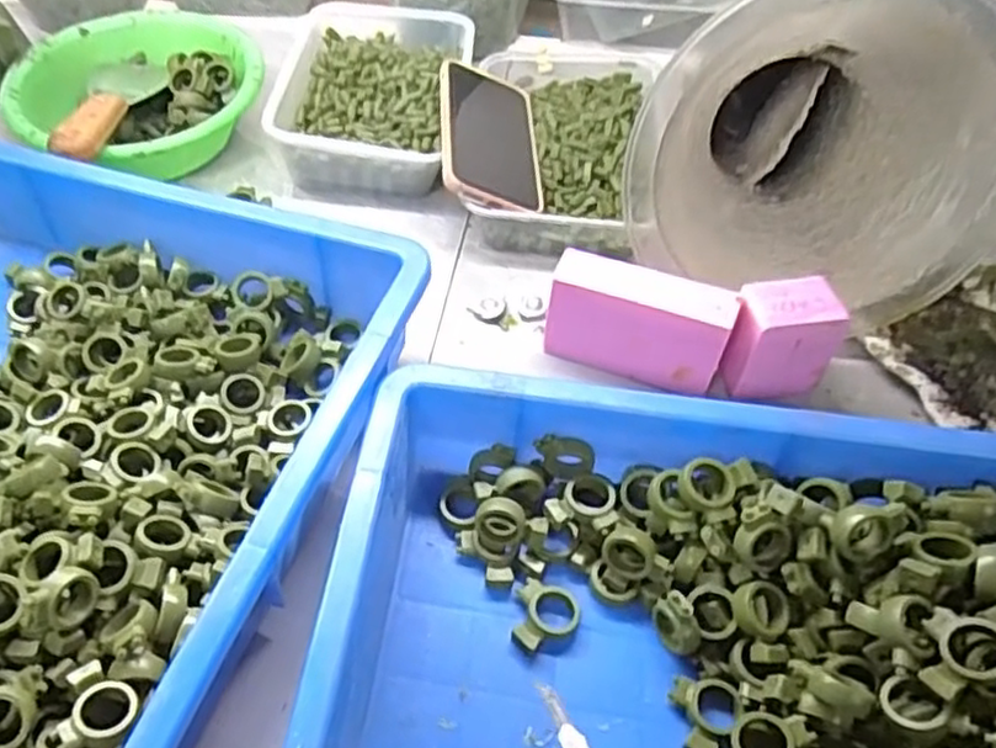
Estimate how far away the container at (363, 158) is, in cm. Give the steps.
Edge pixels: (282, 61), (471, 61)
Real span: about 16.1 cm
Apparent span = 471 - 282 = 189 px
Focal length: about 810 px
Depth = focal length * real span / apparent span = 810 * 16.1 / 189 = 69.0 cm
